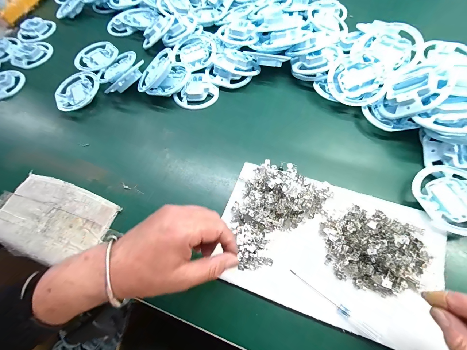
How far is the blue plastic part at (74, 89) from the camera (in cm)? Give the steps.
Endpoints: (56, 104), (98, 78)
True size: about 11.0 cm
Size in pixels = sqrt((98 - 56)^2 + (104 - 78)^2) = 49 px
Focal length: about 220 px
Distance = focal length * true size / size in pixels = 220 * 11.0 / 49 = 49.4 cm
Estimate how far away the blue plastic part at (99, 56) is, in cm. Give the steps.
Endpoints: (74, 66), (116, 48)
True size: about 11.1 cm
Size in pixels = sqrt((116 - 74)^2 + (66 - 48)^2) = 46 px
Distance = focal length * true size / size in pixels = 220 * 11.1 / 46 = 53.1 cm
